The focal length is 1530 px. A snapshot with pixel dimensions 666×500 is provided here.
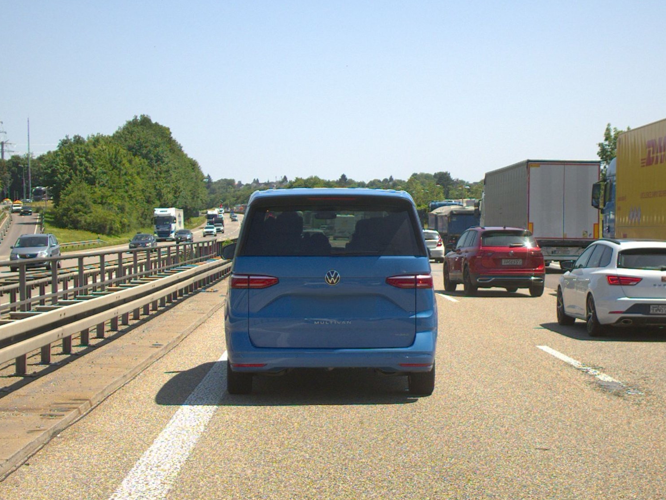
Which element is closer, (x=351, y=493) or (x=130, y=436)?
(x=351, y=493)

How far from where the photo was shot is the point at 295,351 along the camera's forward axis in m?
12.8

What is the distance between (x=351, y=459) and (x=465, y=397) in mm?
3956

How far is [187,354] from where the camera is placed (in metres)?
18.4

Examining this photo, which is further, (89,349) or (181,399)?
(89,349)

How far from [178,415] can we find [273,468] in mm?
2843

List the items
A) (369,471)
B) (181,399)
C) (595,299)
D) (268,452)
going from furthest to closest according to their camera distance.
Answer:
(595,299) > (181,399) > (268,452) > (369,471)

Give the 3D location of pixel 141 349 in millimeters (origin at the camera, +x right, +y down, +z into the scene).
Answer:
(-2266, 1171, 18049)

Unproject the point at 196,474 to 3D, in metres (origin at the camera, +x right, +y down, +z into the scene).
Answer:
(-0.84, 1.36, 9.35)

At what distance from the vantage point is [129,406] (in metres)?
13.0

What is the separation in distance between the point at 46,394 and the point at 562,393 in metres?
4.64

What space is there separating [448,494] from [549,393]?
18.0 feet

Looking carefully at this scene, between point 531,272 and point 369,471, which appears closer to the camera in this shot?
point 369,471

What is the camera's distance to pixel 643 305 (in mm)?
20968

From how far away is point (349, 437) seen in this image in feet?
36.4

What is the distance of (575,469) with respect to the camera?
9557 mm

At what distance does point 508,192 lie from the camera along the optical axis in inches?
2500

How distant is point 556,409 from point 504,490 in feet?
13.1

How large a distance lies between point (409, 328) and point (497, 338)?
8331mm

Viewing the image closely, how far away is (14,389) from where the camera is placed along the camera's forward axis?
1315cm

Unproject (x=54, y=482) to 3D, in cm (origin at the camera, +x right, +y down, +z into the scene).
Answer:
(-164, 136, 899)

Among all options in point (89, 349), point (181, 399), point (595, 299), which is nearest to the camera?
point (181, 399)

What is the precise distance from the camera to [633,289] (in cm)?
2109
